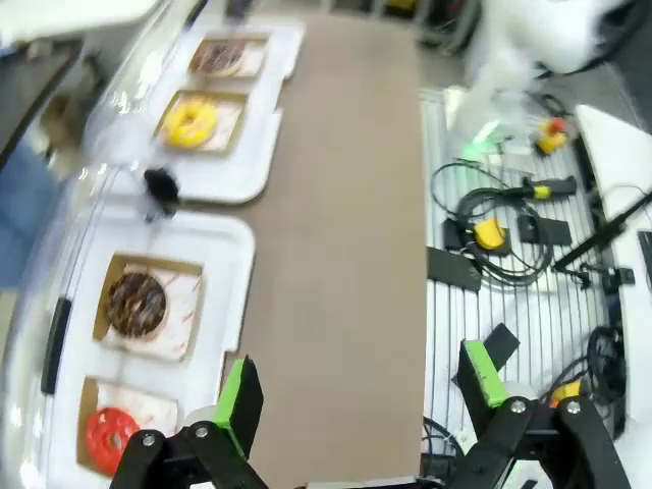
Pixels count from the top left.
Quick one: pixel 502,324 or pixel 546,219, which is farther out from the camera?
1: pixel 546,219
2: pixel 502,324
Answer: 1: pixel 546,219
What's the camera-distance offset of pixel 375,117 beyond pixel 103,369?
1: 37.1 cm
2: 21.1 cm
3: 65.3 cm
4: 114.8 cm
Answer: 2: 21.1 cm
How far is pixel 593,469 from me, looking through this camera?
1: 2.8 cm
2: 5.9 cm
Answer: 2: 5.9 cm
Let me know the depth of pixel 533,194.
1: 38.4 cm
2: 73.5 cm
3: 141.0 cm
Answer: 2: 73.5 cm
Based on this photo, what's the distance between pixel 533,194 and pixel 375,117?
1: 40.5 cm
2: 26.2 cm
Answer: 1: 40.5 cm
For this image, determine the depth of pixel 580,404.
1: 12.1 cm
2: 8.3 cm
Answer: 2: 8.3 cm
